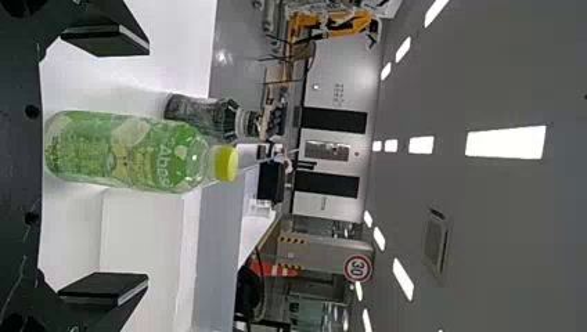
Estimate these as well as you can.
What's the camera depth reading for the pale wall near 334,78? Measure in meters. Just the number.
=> 7.495
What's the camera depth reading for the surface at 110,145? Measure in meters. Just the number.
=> 0.223
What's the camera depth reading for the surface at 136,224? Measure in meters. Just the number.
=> 0.311
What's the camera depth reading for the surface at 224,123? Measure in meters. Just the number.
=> 0.400
